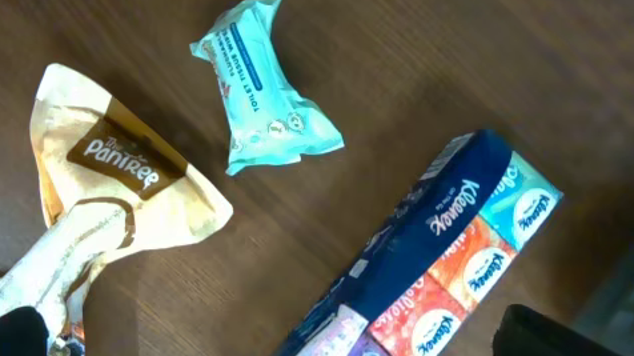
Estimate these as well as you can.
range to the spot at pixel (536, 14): 15.2in.
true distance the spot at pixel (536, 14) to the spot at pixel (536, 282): 9.0in.
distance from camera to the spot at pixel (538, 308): 14.1in.
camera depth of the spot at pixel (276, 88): 11.0in.
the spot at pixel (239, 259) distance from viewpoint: 12.3in.
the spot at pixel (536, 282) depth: 14.2in.
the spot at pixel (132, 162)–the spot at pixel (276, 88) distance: 4.1in.
